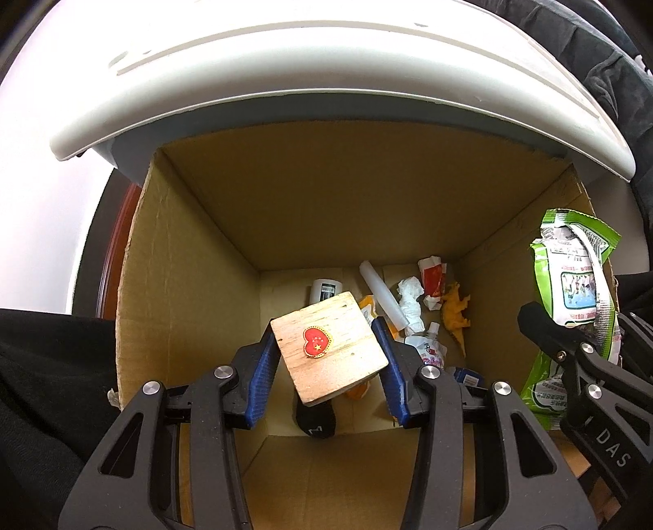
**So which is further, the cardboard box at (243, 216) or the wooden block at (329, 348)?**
Looks like the cardboard box.

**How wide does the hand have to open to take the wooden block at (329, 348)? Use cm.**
Around 3.8 cm across.

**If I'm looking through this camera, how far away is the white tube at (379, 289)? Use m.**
The white tube at (379, 289) sits about 0.374 m away.

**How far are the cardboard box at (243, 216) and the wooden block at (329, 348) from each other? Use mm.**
Just about 173 mm.

